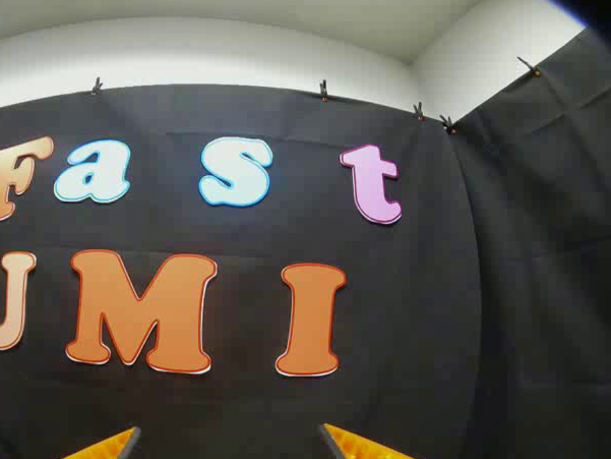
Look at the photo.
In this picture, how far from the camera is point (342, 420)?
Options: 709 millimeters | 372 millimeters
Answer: 709 millimeters
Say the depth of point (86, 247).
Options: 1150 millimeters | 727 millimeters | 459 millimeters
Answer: 727 millimeters
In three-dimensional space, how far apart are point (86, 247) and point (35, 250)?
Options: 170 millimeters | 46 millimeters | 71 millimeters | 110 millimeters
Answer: 170 millimeters
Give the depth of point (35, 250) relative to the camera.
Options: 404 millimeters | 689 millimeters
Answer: 689 millimeters
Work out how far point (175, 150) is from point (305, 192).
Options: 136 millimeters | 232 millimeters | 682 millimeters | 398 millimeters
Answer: 398 millimeters
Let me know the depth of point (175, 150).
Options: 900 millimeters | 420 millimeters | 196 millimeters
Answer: 900 millimeters
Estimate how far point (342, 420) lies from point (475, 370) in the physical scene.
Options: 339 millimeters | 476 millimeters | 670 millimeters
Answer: 476 millimeters
